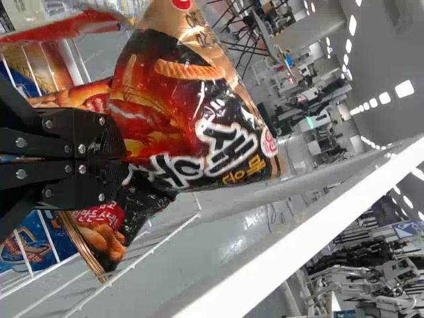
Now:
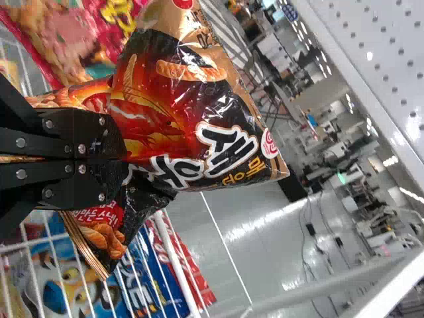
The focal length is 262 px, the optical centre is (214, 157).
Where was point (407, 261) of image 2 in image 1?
[401, 147]
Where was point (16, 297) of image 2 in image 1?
out of view
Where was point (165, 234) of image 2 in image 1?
hidden
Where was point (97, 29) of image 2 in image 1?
out of view
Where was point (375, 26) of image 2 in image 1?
out of view
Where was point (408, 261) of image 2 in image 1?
[402, 147]
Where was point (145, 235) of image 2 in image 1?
hidden
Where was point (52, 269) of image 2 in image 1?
out of view
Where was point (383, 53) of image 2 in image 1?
out of view
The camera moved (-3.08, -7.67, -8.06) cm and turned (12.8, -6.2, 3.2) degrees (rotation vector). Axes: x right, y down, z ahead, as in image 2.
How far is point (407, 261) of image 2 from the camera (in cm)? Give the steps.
Match in image 1: (401, 147)
Lens distortion: small
Corrected for the turn = (401, 147) rotated by (-12.8, 6.2, -3.2) degrees = (451, 195)
Parallax in y = 195 - 261 = -66 px
Pixels from centre = 195 - 157 = 38 px
Depth = (focal length * move down - pixels from centre * move ahead) / parallax = (262 * (-7.67) - 38 * (-8.06)) / (-66) = (-2009.54 - (-306.28)) / (-66) = -1703.26 / (-66) = 25.8 cm
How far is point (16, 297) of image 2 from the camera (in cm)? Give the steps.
Match in image 1: out of view, so can't triangulate
Depth: about 40.3 cm
